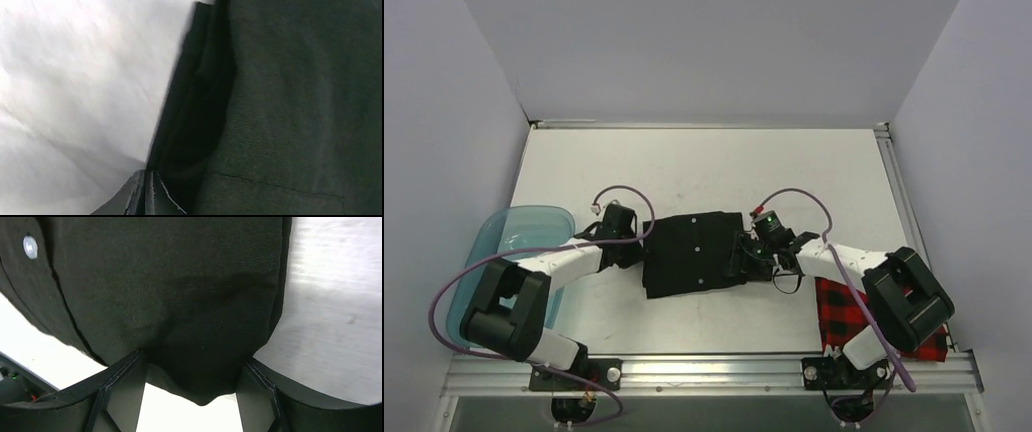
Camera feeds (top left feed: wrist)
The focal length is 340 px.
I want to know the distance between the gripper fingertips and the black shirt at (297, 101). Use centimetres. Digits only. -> 7.6
